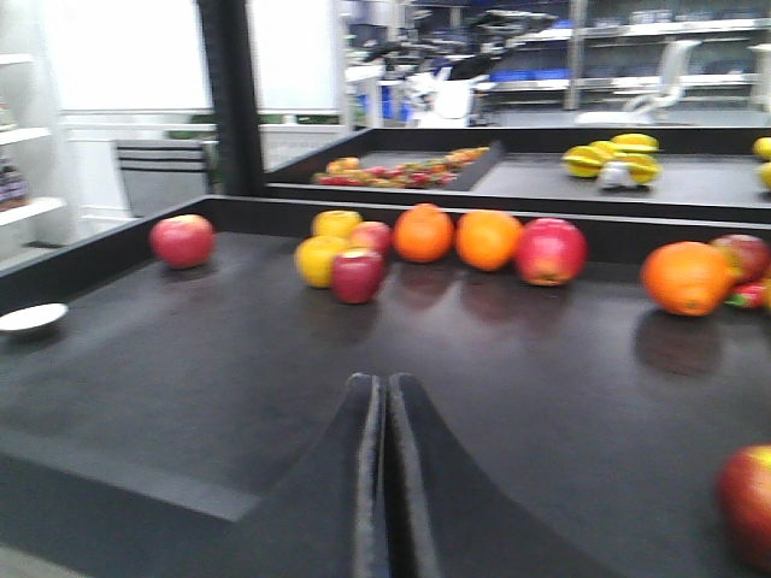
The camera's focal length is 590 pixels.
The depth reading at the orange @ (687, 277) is 71.2cm.
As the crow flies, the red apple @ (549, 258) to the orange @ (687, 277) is 17.1cm.
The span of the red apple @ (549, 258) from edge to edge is 9.8cm.
